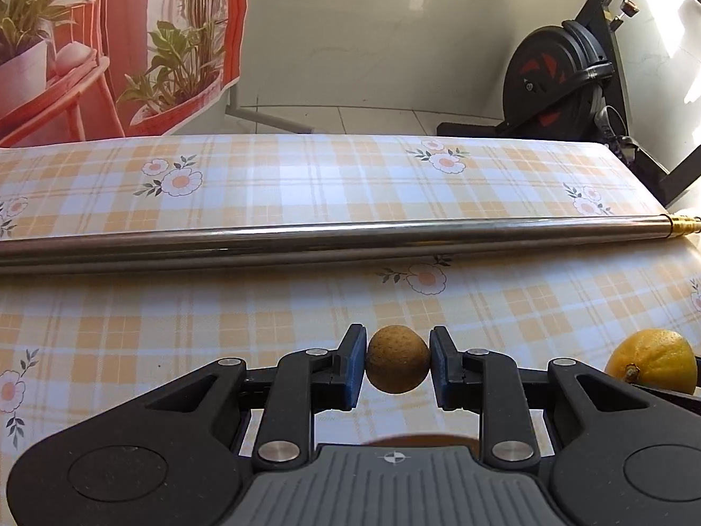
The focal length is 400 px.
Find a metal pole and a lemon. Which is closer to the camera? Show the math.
Metal pole: pixel (183, 249), depth ≈ 24.3 cm
Lemon: pixel (651, 357), depth ≈ 16.6 cm
Comparison: 16.6 < 24.3
Closer: lemon
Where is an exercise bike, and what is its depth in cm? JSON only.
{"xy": [563, 84], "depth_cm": 105.1}
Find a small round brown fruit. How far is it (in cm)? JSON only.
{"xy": [398, 354], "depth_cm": 12.7}
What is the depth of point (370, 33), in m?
1.216
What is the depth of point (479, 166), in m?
0.431
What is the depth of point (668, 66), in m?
0.973
